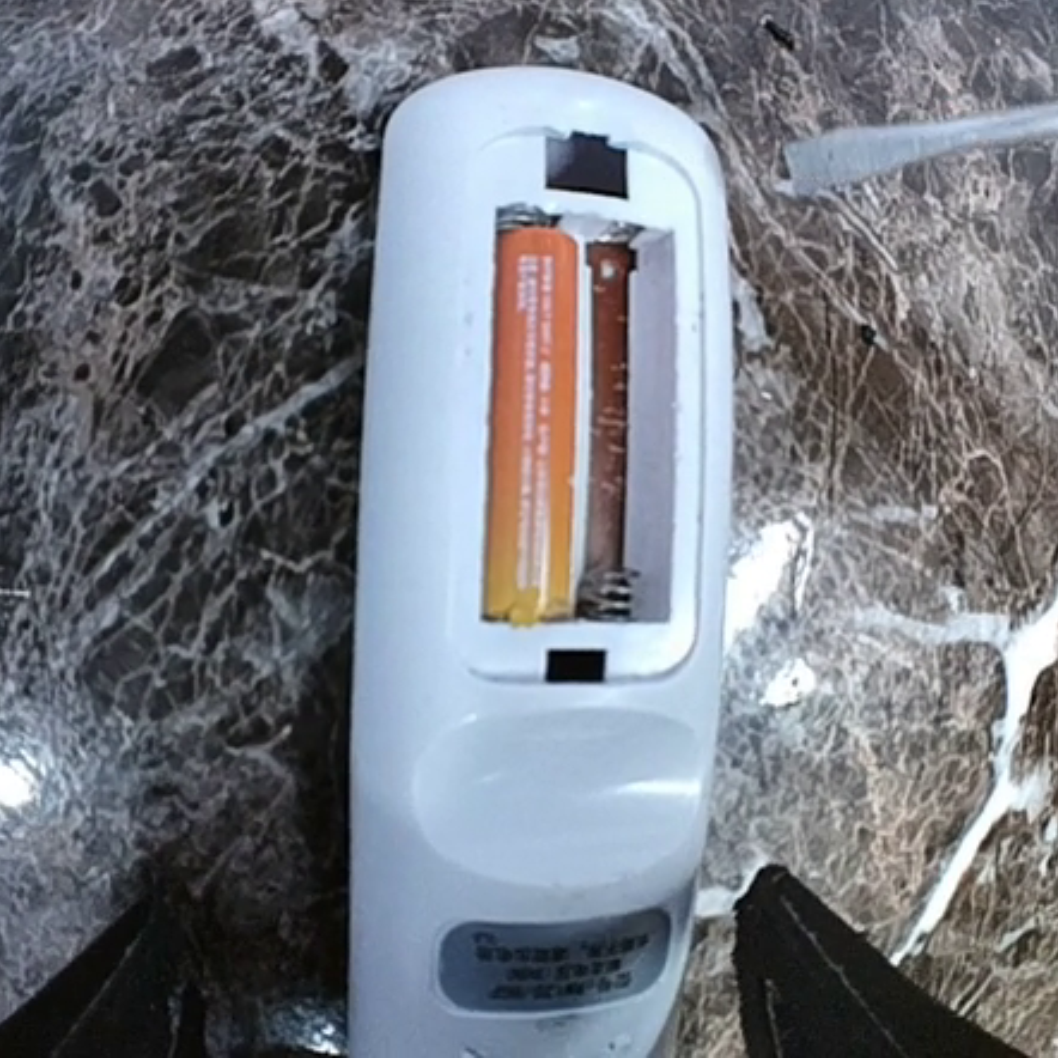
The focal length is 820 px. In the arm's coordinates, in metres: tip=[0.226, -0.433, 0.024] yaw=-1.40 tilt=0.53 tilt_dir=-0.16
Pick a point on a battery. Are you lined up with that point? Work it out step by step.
Battery: pixel (534, 377)
Where the gripper would land: (473, 922)
Offset right in the image ≈ 0.006 m
Offset up in the image ≈ 0.065 m
Image right, in the arm's axes = (cos(yaw), sin(yaw)) = (cos(-1.40), sin(-1.40)) = (0.170, -0.985)
Image up, in the arm's axes = (-sin(yaw), cos(yaw)) = (0.985, 0.170)
Move = offset right · image right + offset up · image up = 0.006 · (0.170, -0.985) + 0.065 · (0.985, 0.170) = (0.065, 0.005) m
Target = tip + move = (0.226, -0.433) + (0.065, 0.005) = (0.291, -0.428) m
Length of the move = √(0.065² + 0.005²) = 0.065 m
Lined up (within 0.02 m)? 0.065 ≥ 0.02, so no
